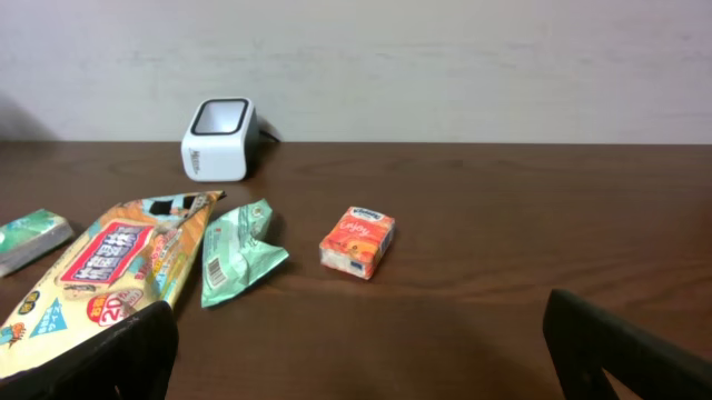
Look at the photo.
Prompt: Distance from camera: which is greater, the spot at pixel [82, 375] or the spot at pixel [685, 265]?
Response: the spot at pixel [685, 265]

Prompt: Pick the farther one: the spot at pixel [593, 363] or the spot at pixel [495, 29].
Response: the spot at pixel [495, 29]

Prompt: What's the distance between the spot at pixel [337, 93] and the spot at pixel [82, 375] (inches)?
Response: 21.7 inches

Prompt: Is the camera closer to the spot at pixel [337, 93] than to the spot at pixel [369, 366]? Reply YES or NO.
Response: NO

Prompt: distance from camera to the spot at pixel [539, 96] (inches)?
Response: 21.7 inches

